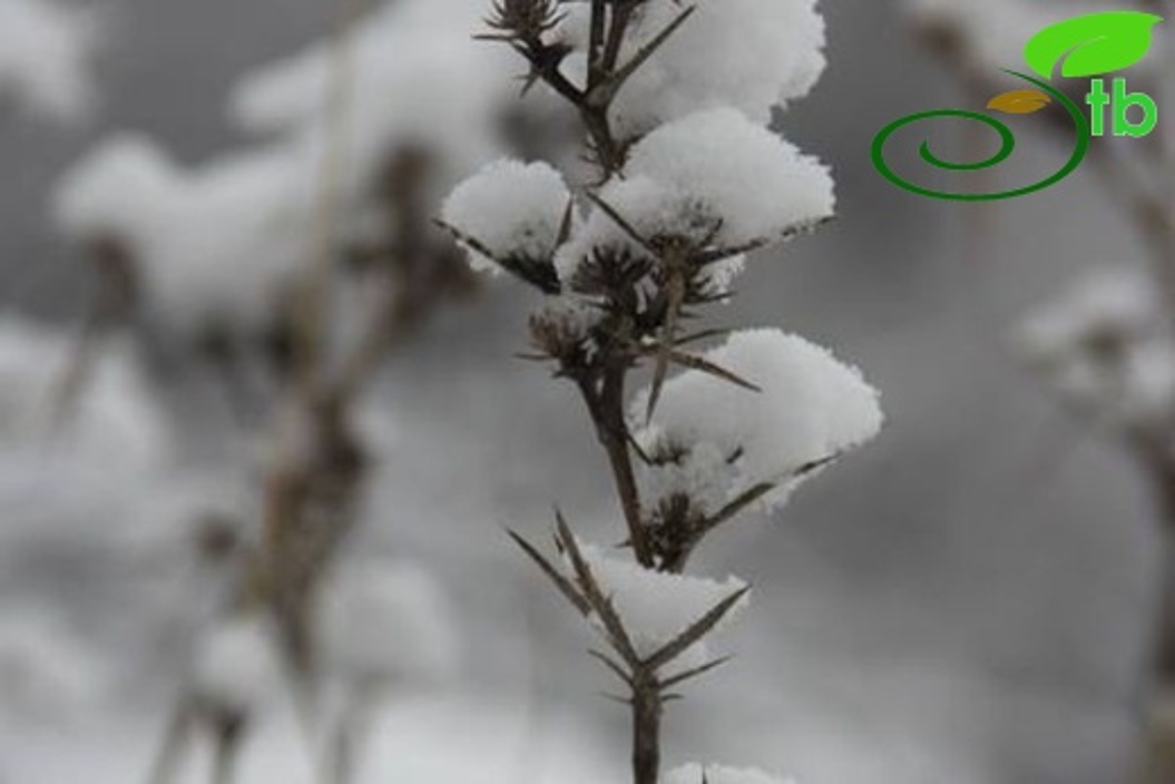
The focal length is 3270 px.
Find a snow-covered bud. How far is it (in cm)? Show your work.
Location: (511, 220)
Opposite edges: (477, 175), (556, 290)
Size in pixels = √((556 − 477)² + (290 − 175)²) = 140 px
Real size ≈ 1.9 cm
Distance from the camera = focal length × real size / size in pixels = 3270 × 1.9 / 140 = 44.4 cm
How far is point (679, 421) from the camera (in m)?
0.448
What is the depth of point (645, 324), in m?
0.435
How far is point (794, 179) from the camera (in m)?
0.444
